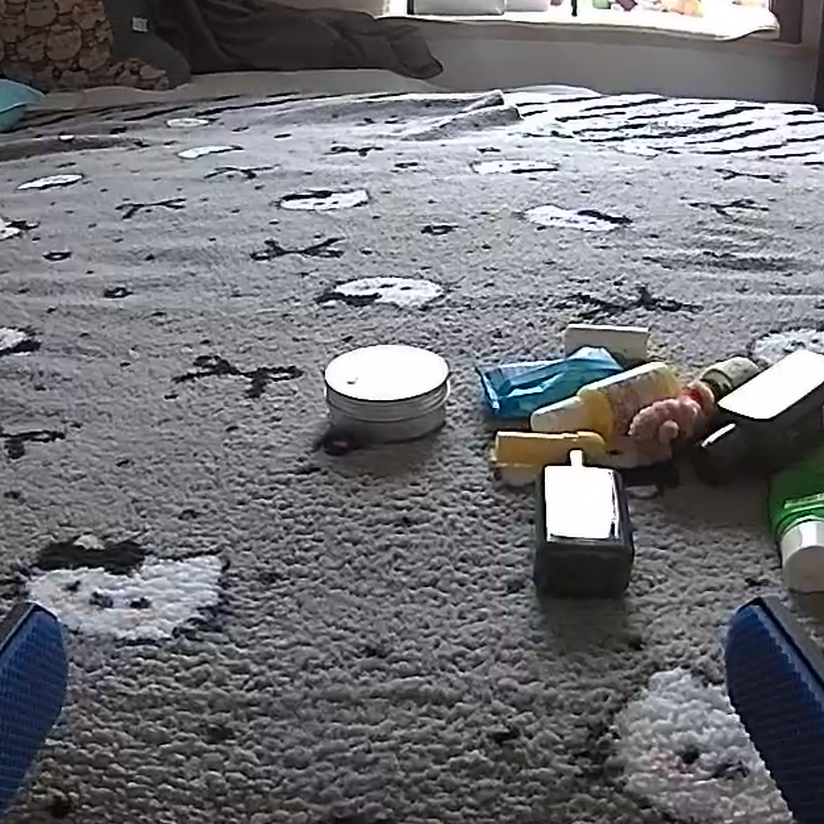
If this image had been mistakenly mirrored left-to-right, on which side of the green tube would the blue wrapper appear, left or right? -> right
Which way should I slide the crop box to centre the blue wrapper, right or left? -> right
Starting from the middle of the photo, should the arm slide left or right to touch the green tube? -> right
